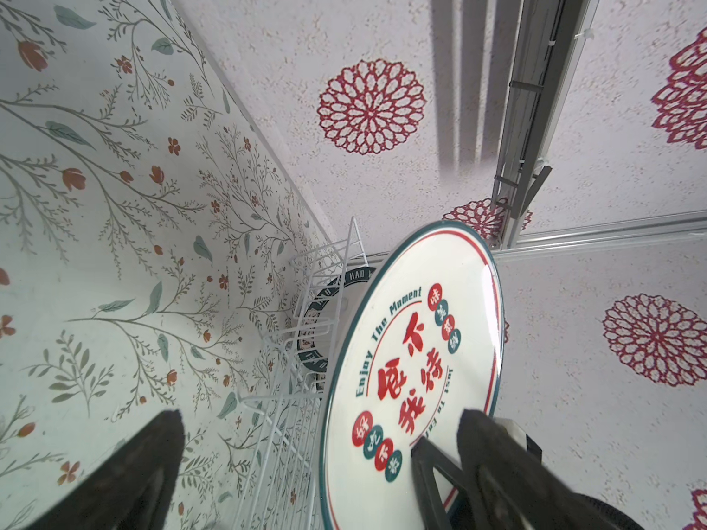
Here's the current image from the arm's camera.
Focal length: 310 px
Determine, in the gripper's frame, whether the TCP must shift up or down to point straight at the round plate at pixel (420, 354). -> down
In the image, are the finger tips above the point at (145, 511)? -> yes
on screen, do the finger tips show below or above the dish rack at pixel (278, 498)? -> above
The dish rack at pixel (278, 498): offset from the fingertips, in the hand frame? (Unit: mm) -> left: 53, down: 362 and forward: 165
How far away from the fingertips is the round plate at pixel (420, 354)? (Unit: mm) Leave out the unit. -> 138
